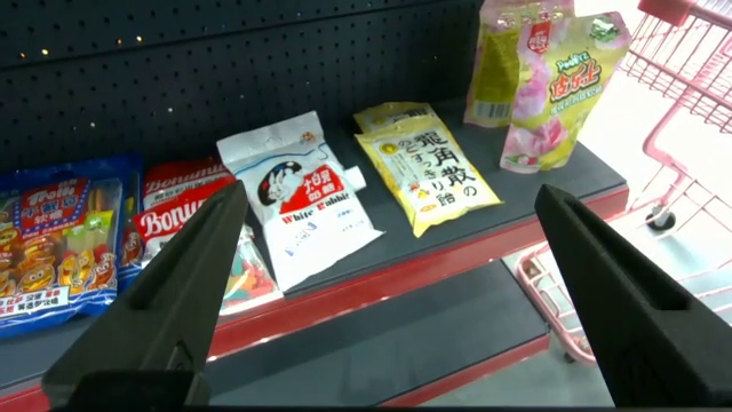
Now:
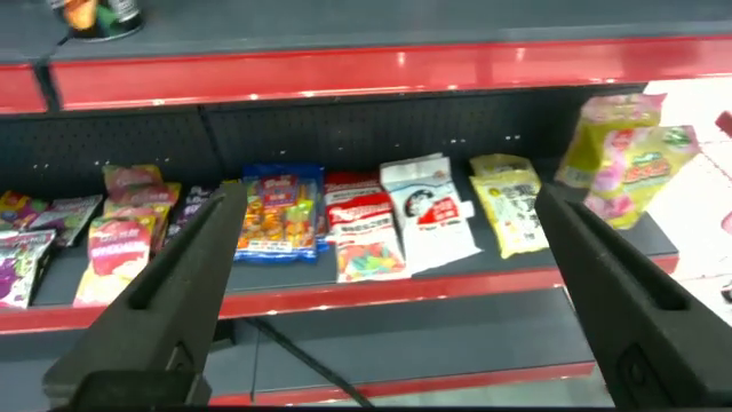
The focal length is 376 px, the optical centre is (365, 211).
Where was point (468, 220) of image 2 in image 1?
[358, 193]
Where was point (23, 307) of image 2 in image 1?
out of view
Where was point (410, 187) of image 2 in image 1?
[265, 161]
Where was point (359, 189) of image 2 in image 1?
[195, 180]
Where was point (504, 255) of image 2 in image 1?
[418, 232]
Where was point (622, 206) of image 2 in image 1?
[554, 135]
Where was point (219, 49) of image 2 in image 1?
out of view
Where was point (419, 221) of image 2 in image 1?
[283, 208]
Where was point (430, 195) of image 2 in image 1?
[297, 167]
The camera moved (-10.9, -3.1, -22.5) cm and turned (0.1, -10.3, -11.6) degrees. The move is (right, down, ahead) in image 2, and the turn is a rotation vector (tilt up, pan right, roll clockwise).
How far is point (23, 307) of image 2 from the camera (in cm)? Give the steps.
Same point in image 1: out of view, so can't triangulate
Estimated depth ≈ 60.3 cm
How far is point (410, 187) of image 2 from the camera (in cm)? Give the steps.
Same point in image 1: (265, 161)
Lens distortion: small
Corrected for the turn = (265, 161) rotated by (-0.1, 10.3, 11.6) degrees = (346, 151)
Shift in x = 346 − 410 = -64 px
Pixels from centre = 346 − 365 = -19 px
Depth = (focal length × move right − pixels from centre × move ahead) ÷ shift = (376 × (-10.9) − (-19) × (-22.5)) ÷ (-64) = (-4098.4 − 427.5) ÷ (-64) = -4525.9 ÷ (-64) = 70.7 cm
